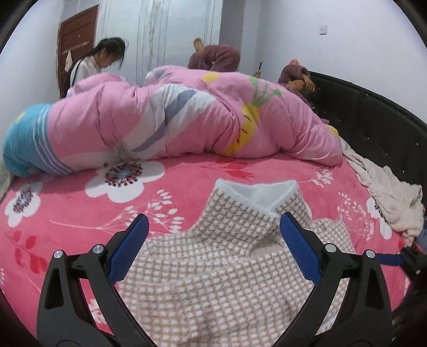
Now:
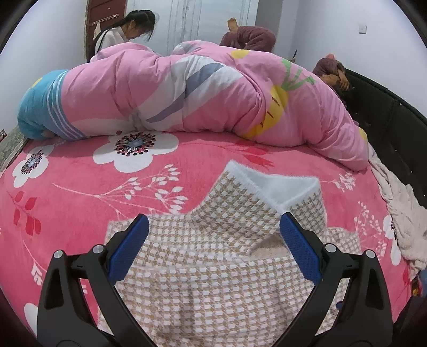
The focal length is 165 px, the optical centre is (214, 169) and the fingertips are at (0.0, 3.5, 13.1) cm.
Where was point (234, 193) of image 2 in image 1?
[226, 205]
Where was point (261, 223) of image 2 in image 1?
[253, 227]
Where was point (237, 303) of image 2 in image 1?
[249, 296]
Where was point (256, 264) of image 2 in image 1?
[257, 261]
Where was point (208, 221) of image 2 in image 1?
[207, 233]
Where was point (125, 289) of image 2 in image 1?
[148, 306]
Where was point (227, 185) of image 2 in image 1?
[219, 200]
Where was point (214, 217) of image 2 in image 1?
[212, 229]
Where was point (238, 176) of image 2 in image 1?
[227, 191]
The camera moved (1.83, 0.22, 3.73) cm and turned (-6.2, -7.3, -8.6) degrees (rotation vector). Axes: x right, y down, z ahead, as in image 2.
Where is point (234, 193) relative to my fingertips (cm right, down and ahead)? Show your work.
Match in image 1: (226, 205)
Lens distortion: small
Corrected for the turn = (226, 205) rotated by (6.2, 7.3, 8.6) degrees = (243, 190)
Disparity in x = 243 − 234 = 9 px, too small to triangulate
Estimated depth ≈ 23.2 cm
Right of the camera = (x − centre x) × depth ÷ focal length = (234 − 214) × 23.2 ÷ 165 = 2.8 cm
Down from the camera = (y − centre y) × depth ÷ focal length = (193 − 169) × 23.2 ÷ 165 = 3.4 cm
Offset = (right, down, depth) − fingertips = (2.8, 3.4, 23.2) − (0.0, 3.5, 13.1) = (2.8, -0.1, 10.1) cm
Is that point where the fingertips would close? no
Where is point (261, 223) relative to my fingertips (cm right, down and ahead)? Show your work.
Match in image 1: (253, 227)
Lens distortion: small
Corrected for the turn = (253, 227) rotated by (6.2, 7.3, 8.6) degrees = (266, 216)
Disparity in y = 216 − 223 = -7 px, too small to triangulate
Estimated depth ≈ 22.8 cm
Right of the camera ≈ 6.9 cm
Down from the camera ≈ 8.0 cm
Offset = (right, down, depth) − fingertips = (6.9, 8.0, 22.8) − (0.0, 3.5, 13.1) = (6.9, 4.5, 9.7) cm
Is that point where the fingertips would close? no
